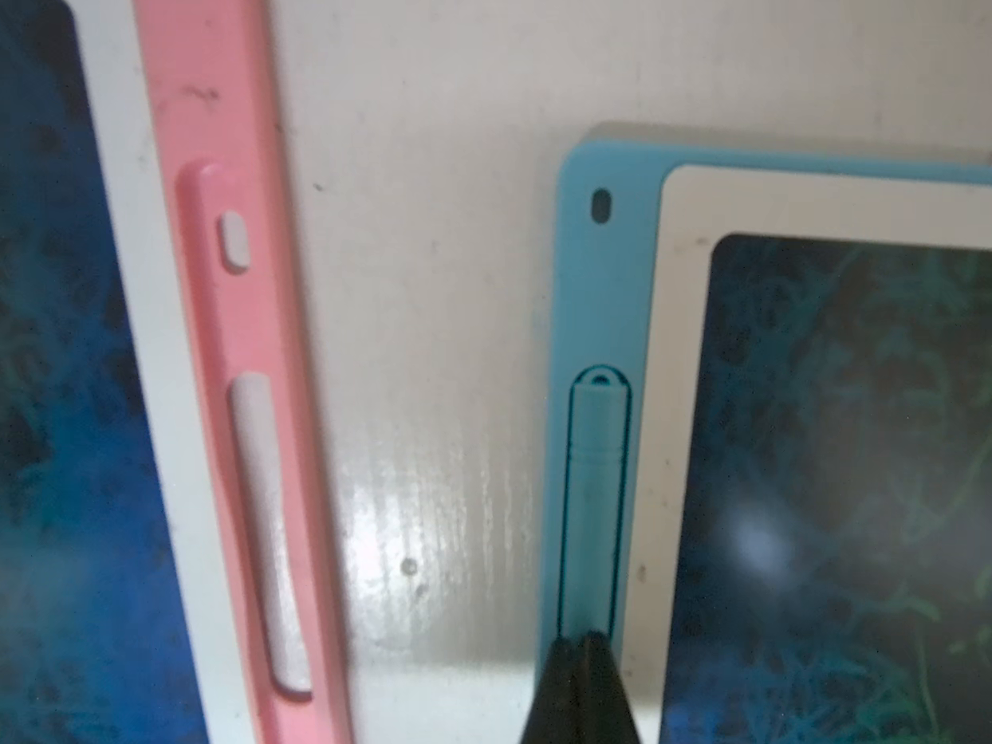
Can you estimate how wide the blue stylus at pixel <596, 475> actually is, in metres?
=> 0.010 metres
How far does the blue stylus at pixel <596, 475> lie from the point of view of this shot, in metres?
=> 0.091 metres
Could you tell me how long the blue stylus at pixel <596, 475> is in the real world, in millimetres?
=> 46 millimetres
